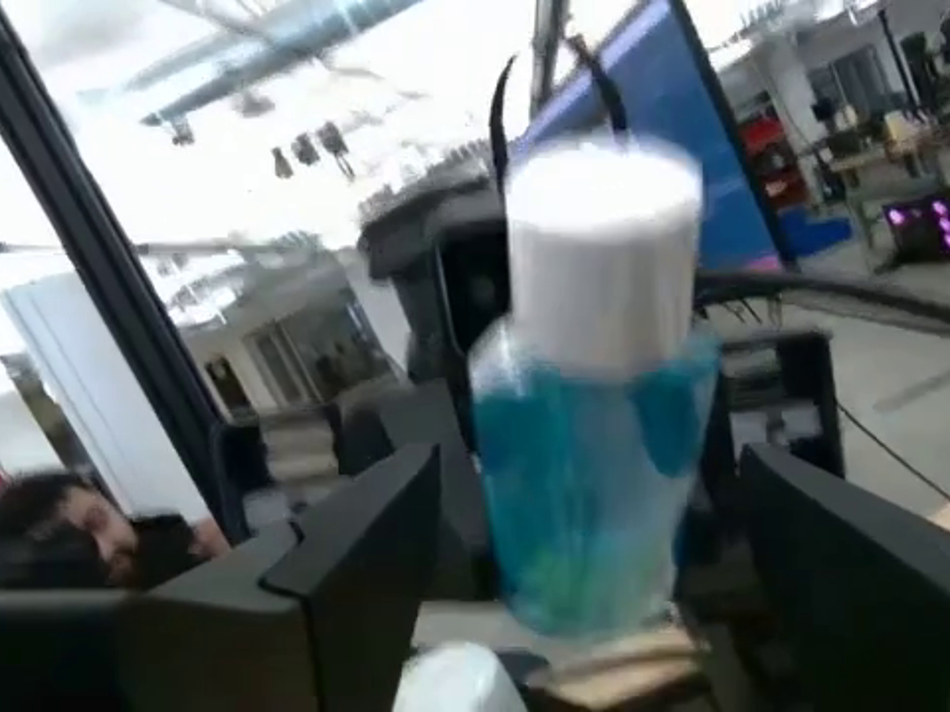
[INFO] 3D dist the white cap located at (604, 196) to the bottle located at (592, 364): 2.0 cm
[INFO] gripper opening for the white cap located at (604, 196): 2.1 cm
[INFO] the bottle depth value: 7.7 cm
